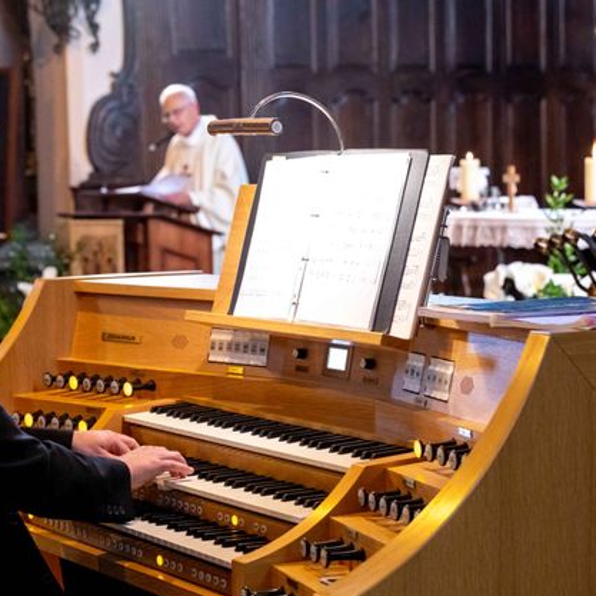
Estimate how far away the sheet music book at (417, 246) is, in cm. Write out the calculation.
Edge pixels: (444, 154), (402, 339)
Actual size ≈ 39.7 cm
Size in the image = sqrt((444 - 402)^2 + (339 - 154)^2) = 190 px
Focal length ≈ 1550 px
Distance from the camera = focal length * actual size / size in the image = 1550 * 39.7 / 190 = 323.9 cm
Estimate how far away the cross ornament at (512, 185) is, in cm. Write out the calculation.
Edge pixels: (511, 164), (511, 211)
Actual size ≈ 30.4 cm
Size in the image = 211 - 164 = 47 px
Distance from the camera = focal length * actual size / size in the image = 1550 * 30.4 / 47 = 1002.6 cm
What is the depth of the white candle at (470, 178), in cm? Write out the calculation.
Edge pixels: (469, 151), (468, 203)
Actual size ≈ 33.4 cm
Size in the image = sqrt((469 - 468)^2 + (203 - 151)^2) = 52 px
Distance from the camera = focal length * actual size / size in the image = 1550 * 33.4 / 52 = 995.6 cm
